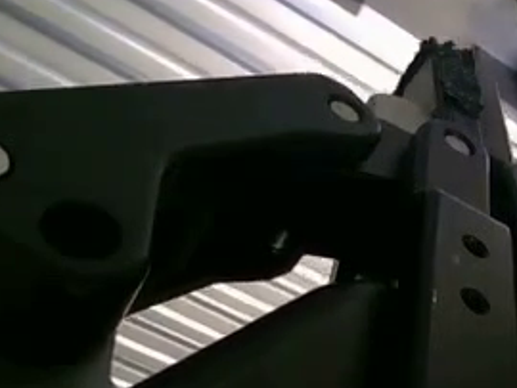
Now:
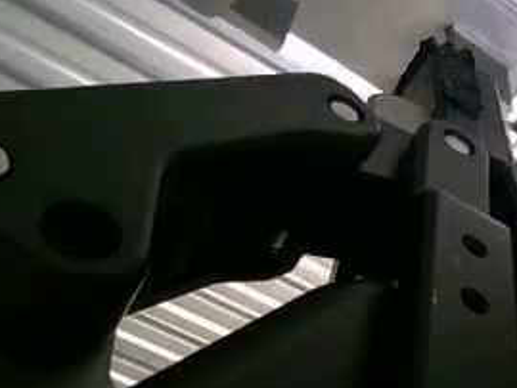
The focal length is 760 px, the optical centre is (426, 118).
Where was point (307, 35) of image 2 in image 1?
[376, 5]
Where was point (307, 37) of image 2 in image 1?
[376, 7]
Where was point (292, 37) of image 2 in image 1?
[365, 4]
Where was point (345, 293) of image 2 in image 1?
on the gripper
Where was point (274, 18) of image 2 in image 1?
out of view
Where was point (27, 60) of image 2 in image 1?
[90, 30]
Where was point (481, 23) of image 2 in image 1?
out of view
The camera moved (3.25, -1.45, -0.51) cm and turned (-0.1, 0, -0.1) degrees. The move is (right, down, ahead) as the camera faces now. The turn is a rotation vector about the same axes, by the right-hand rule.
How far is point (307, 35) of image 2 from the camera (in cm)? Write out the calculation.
Same point in image 1: (376, 5)
Lens distortion: small
Without the rotation = (376, 5) rotated by (0.1, 0, 0.1) degrees = (376, 4)
Parallax in x = 376 - 307 = 69 px
Pixels from centre = 376 - 426 = -50 px
Depth = (focal length * move right - pixels from centre * move ahead) / parallax = (760 * 3.25 - (-50) * (-0.51)) / 69 = (2470 - 25.5) / 69 = 2444.5 / 69 = 35.4 cm
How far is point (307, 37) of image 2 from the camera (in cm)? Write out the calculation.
Same point in image 1: (376, 7)
Lens distortion: small
Without the rotation = (376, 7) rotated by (0.1, 0, 0.1) degrees = (376, 6)
Parallax in x = 376 - 307 = 69 px
Pixels from centre = 376 - 426 = -50 px
Depth = (focal length * move right - pixels from centre * move ahead) / parallax = (760 * 3.25 - (-50) * (-0.51)) / 69 = (2470 - 25.5) / 69 = 2444.5 / 69 = 35.4 cm
